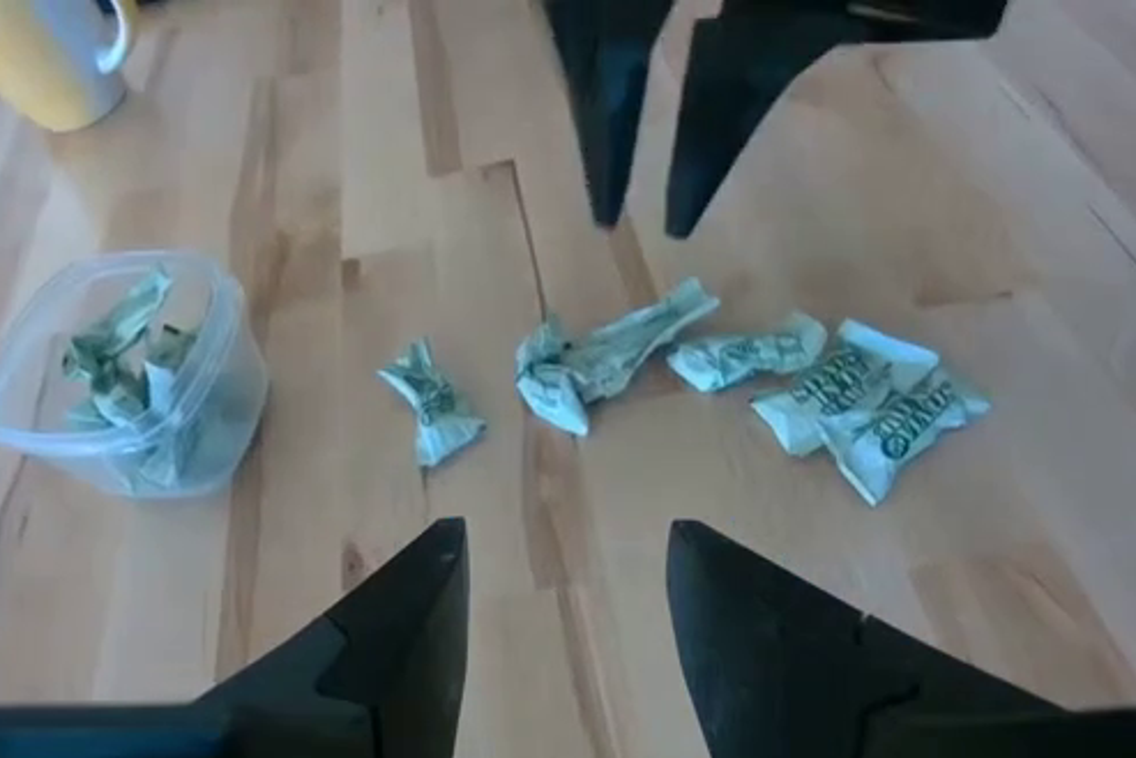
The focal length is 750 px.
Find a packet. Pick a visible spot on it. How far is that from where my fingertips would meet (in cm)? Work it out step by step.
Where the fingertips would meet: pixel (571, 553), depth ≈ 11.0 cm
Packet: pixel (876, 365), depth ≈ 25.2 cm
Forward = object depth - fingertip depth = 25.2 - 11.0 = 14.2 cm
Right of the fingertips ≈ 11.7 cm
Down from the fingertips ≈ -3.9 cm
Straight-line distance = √(forward² + right² + down²) = √(14.2² + 11.7² + (-3.9)²) = 18.8 cm
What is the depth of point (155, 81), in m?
0.473
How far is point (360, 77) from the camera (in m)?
0.429
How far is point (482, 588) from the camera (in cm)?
24.3
